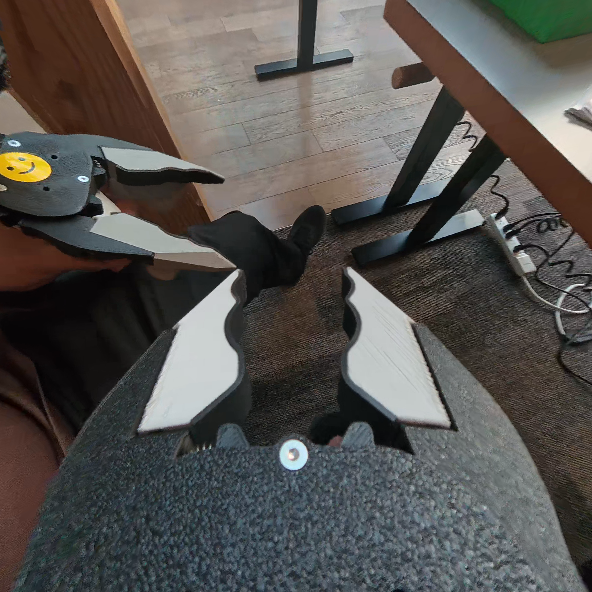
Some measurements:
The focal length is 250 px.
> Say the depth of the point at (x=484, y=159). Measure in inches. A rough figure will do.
approximately 24in
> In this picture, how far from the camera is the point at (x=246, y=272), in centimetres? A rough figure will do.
approximately 38cm
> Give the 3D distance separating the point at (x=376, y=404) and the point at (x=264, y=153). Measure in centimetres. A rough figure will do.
approximately 129cm
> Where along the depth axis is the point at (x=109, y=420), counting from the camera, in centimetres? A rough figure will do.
approximately 6cm
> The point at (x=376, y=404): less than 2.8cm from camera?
no
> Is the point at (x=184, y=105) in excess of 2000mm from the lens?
no
